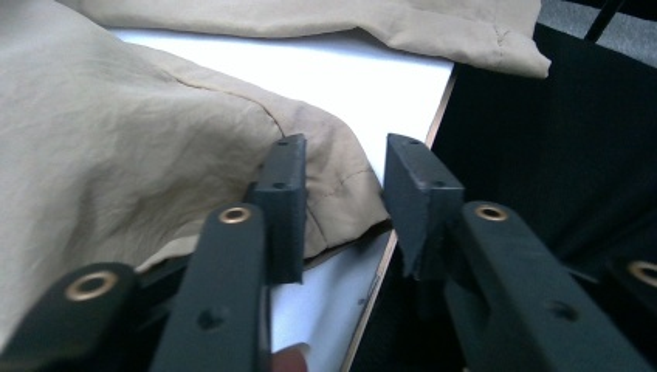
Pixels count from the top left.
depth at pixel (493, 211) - 7.5 centimetres
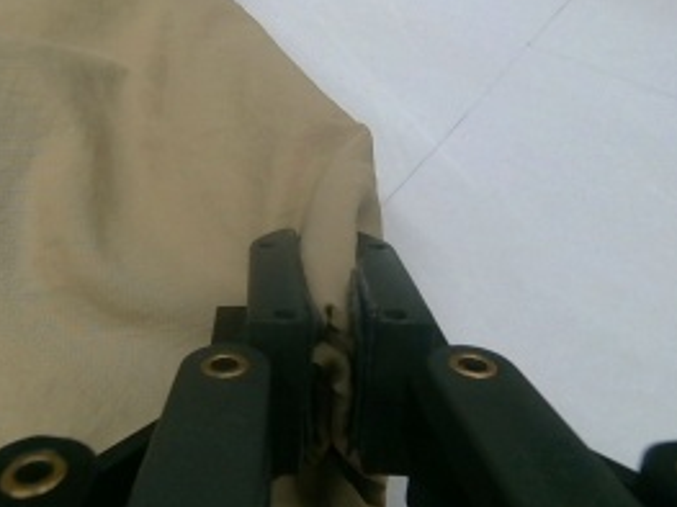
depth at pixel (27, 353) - 10.7 centimetres
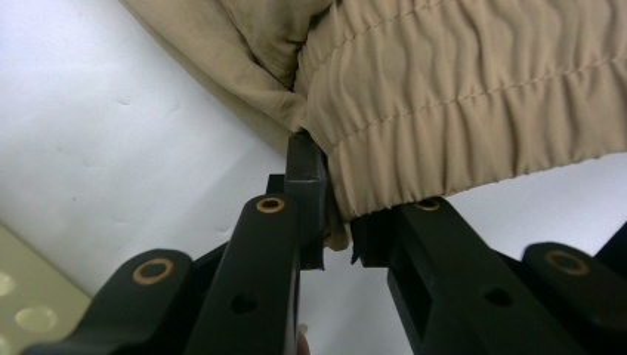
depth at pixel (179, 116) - 11.2 centimetres
